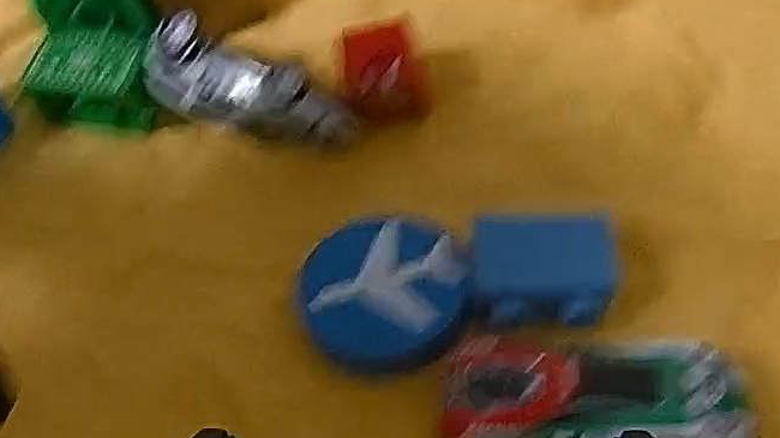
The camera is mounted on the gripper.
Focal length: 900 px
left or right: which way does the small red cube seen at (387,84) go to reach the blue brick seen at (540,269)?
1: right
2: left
1
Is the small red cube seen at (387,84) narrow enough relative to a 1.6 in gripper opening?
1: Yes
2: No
1
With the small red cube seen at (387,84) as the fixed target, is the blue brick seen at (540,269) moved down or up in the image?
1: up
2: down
1
